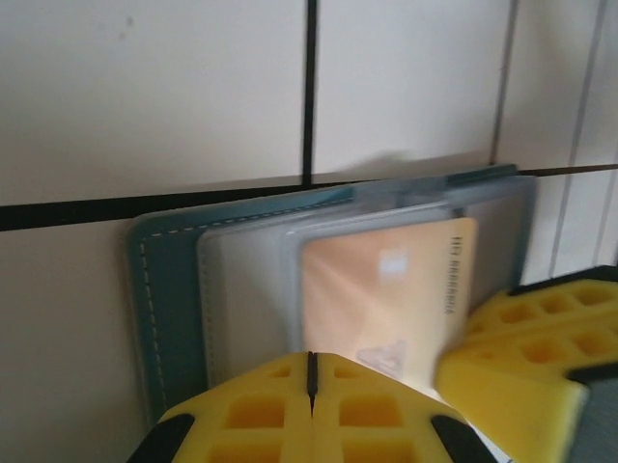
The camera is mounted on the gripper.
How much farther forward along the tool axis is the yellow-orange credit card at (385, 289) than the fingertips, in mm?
16 mm

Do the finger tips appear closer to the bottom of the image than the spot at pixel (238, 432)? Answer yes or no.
No

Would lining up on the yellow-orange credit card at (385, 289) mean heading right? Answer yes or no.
Yes

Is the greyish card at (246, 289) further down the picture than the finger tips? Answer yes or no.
No

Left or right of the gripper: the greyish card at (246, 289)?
Left

